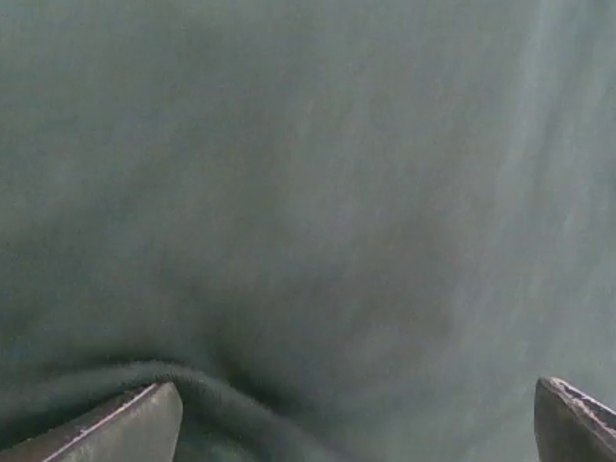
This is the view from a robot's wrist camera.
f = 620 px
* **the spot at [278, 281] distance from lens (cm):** 16.3
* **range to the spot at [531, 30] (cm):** 19.5
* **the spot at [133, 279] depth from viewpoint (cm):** 14.5
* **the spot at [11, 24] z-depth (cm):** 12.7
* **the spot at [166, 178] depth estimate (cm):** 14.5
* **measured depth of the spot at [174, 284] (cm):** 14.9
